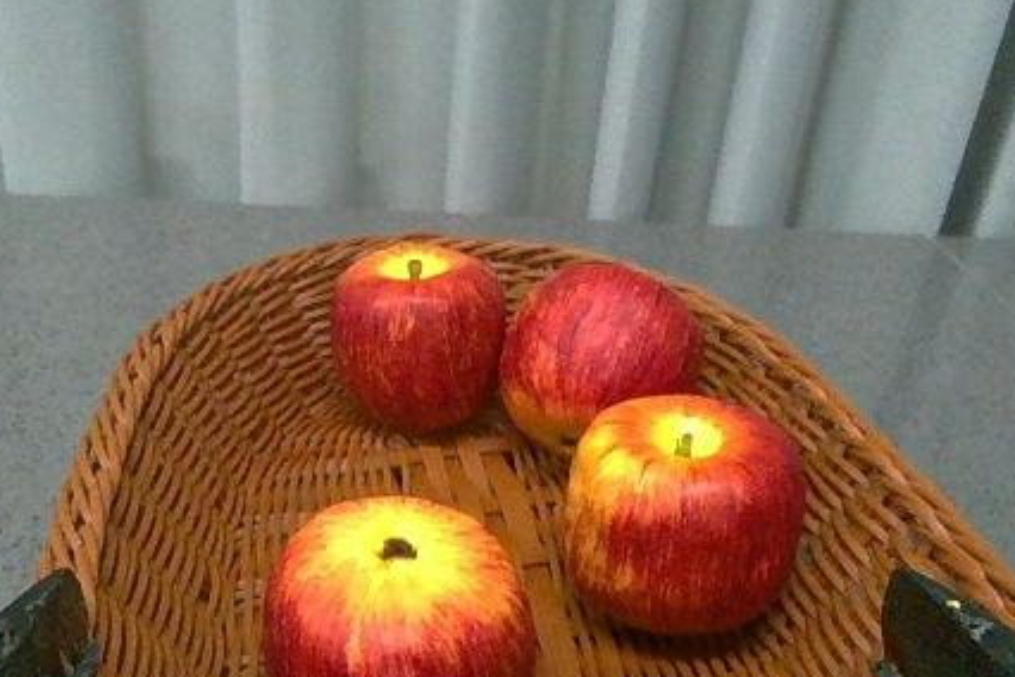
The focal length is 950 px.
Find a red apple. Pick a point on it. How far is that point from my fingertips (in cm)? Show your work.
Where the fingertips would meet: at (466, 583), depth ≈ 10.2 cm
Red apple: at (396, 609), depth ≈ 21.3 cm
Ahead = object depth - fingertip depth = 21.3 - 10.2 = 11.1 cm
Right of the fingertips ≈ -0.6 cm
Down from the fingertips ≈ 2.9 cm
Distance = √(ahead² + right² + down²) = √(11.1² + (-0.6)² + 2.9²) = 11.5 cm
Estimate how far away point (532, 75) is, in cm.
63.5
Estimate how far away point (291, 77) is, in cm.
61.8
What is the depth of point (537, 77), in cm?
63.9
